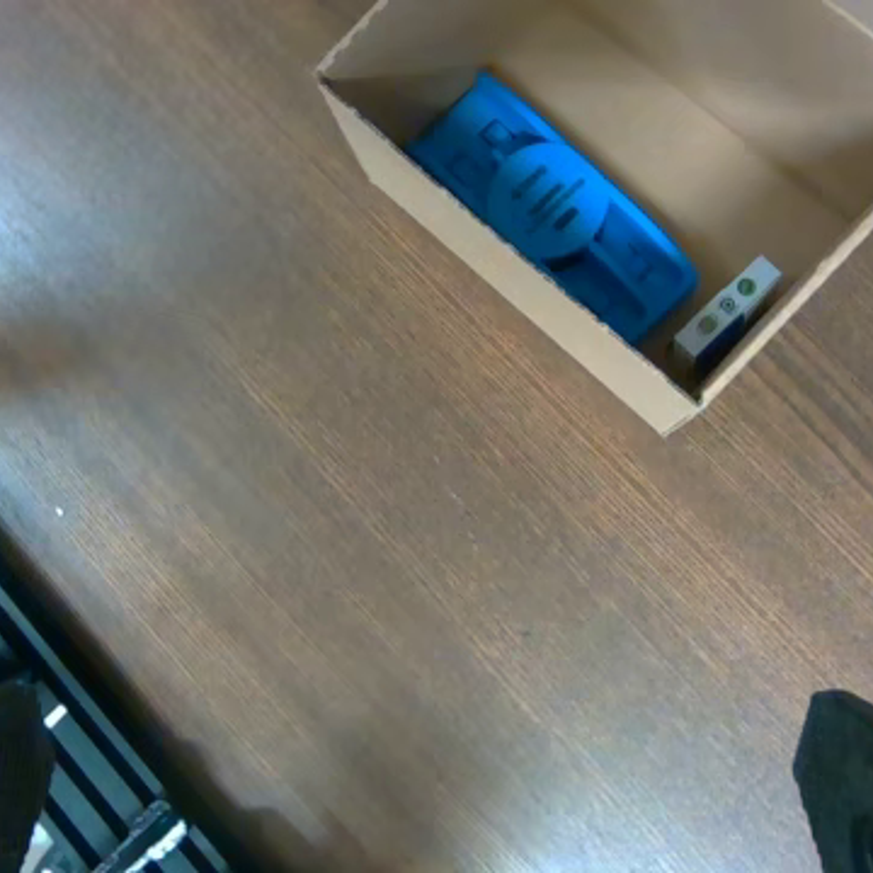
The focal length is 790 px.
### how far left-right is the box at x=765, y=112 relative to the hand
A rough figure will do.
Around 15 centimeters to the right.

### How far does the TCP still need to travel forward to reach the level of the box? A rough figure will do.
30 centimeters forward.

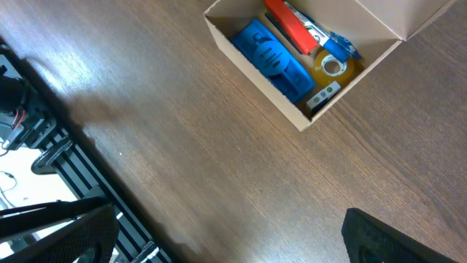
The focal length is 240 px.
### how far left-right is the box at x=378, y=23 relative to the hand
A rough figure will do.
Around 17 centimeters to the right.

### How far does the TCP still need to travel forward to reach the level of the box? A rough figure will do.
22 centimeters forward.

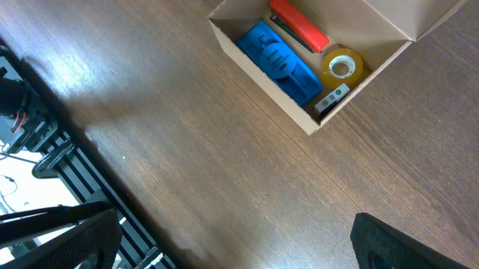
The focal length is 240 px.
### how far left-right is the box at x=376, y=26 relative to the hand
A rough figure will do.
Around 16 centimeters to the right.

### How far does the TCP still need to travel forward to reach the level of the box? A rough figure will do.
24 centimeters forward.

